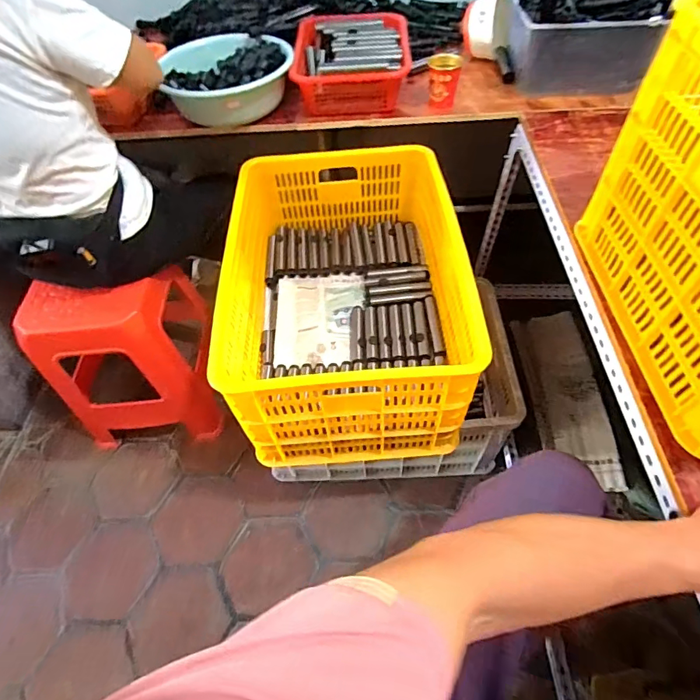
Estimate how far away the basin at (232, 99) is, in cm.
99.2
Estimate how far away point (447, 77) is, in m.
0.912
